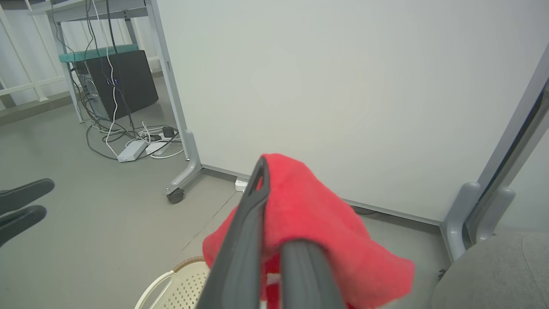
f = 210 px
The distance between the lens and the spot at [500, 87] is 0.41 metres.
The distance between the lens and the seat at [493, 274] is 0.28 metres.
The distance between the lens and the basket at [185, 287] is 0.48 metres.
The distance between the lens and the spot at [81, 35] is 1.51 metres.
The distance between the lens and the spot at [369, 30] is 0.46 metres.
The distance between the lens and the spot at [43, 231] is 0.74 metres.
